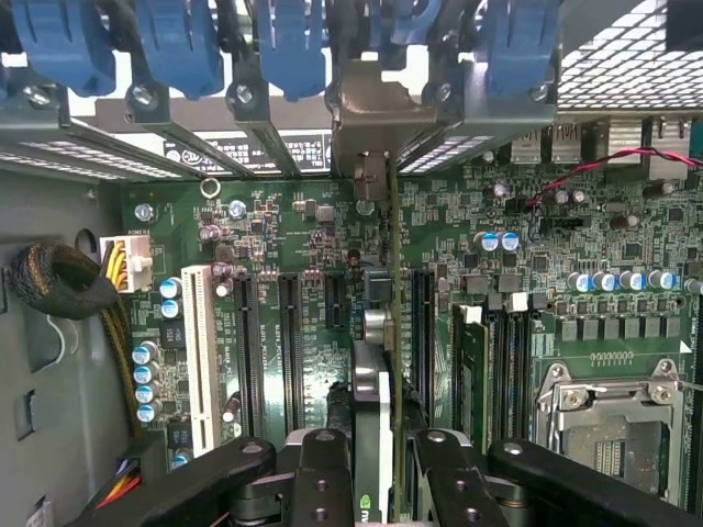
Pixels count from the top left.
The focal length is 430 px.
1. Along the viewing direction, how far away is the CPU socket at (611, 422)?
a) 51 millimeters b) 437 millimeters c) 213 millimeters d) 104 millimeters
c) 213 millimeters
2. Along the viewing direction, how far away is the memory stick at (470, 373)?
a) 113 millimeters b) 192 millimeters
b) 192 millimeters
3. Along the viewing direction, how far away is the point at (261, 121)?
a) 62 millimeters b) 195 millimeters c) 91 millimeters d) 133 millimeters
c) 91 millimeters
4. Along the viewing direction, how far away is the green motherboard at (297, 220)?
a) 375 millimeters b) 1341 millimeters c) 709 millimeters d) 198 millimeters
d) 198 millimeters
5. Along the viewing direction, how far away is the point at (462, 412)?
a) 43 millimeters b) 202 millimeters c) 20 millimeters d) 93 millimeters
b) 202 millimeters
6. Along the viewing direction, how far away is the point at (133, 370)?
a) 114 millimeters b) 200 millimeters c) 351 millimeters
b) 200 millimeters
